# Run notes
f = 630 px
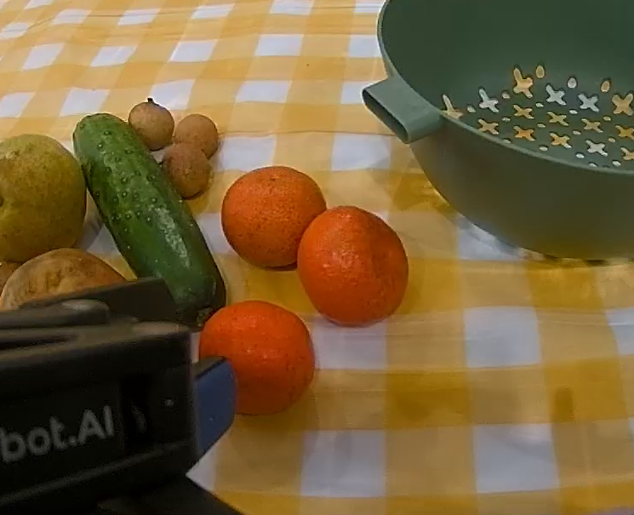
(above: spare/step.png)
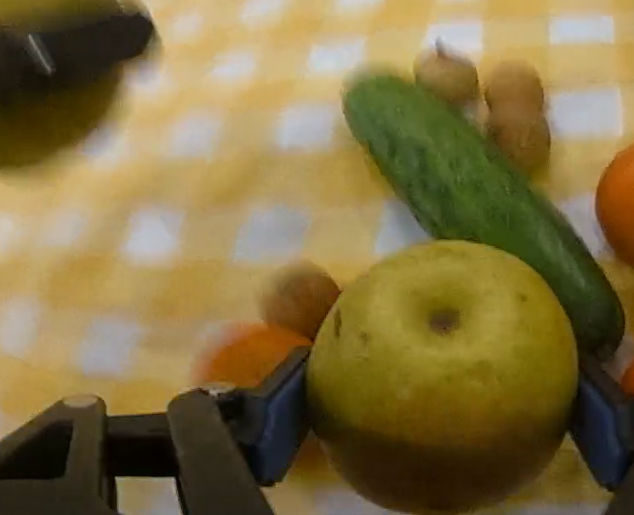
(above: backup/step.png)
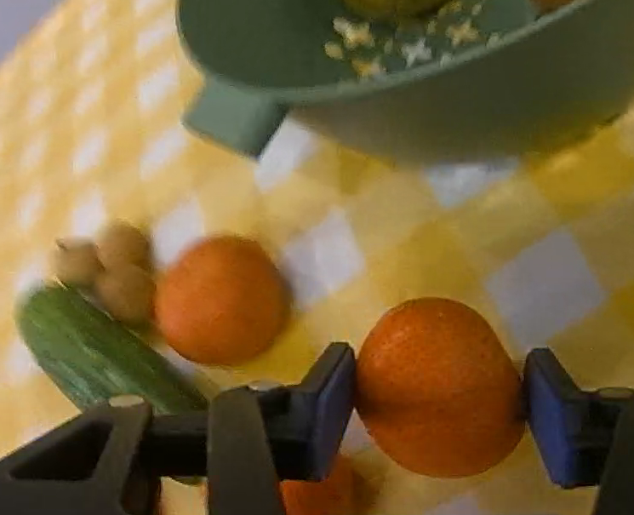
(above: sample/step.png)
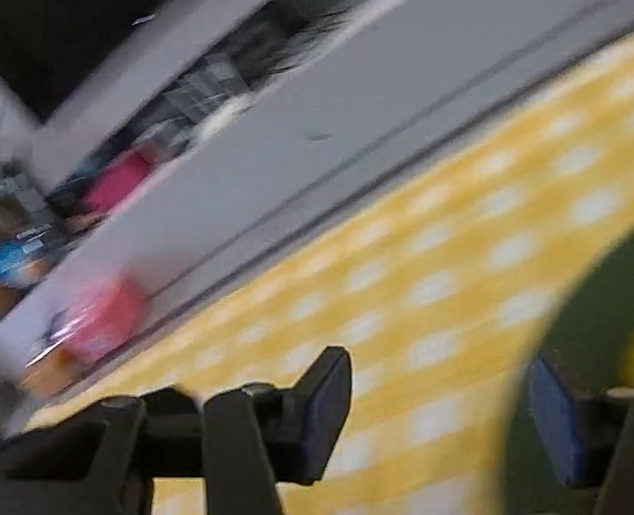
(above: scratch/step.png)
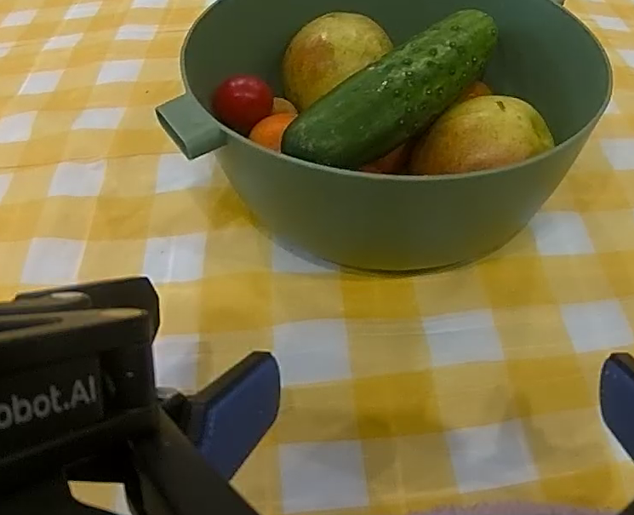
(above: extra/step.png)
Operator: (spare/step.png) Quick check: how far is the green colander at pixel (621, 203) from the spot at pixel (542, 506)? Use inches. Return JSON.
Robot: {"estimate_in": 4.4}
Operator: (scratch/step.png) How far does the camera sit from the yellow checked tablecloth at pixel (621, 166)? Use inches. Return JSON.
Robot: {"estimate_in": 14.5}
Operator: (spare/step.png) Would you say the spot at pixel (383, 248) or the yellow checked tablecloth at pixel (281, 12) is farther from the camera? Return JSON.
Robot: {"estimate": "yellow checked tablecloth at pixel (281, 12)"}
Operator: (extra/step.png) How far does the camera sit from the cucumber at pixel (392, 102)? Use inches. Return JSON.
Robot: {"estimate_in": 9.6}
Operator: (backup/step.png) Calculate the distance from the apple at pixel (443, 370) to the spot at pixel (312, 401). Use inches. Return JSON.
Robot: {"estimate_in": 1.1}
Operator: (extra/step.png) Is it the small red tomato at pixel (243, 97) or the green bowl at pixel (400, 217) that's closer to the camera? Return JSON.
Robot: {"estimate": "green bowl"}
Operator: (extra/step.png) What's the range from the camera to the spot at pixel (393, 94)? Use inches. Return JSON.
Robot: {"estimate_in": 9.6}
